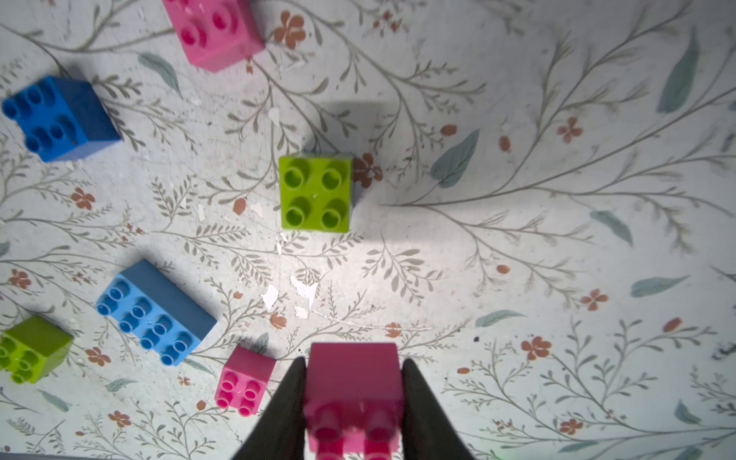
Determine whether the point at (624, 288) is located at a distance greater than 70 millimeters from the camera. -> Yes.
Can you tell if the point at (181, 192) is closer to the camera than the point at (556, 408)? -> Yes.
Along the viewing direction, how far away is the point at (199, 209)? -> About 162 millimeters.
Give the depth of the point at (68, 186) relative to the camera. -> About 162 millimeters.
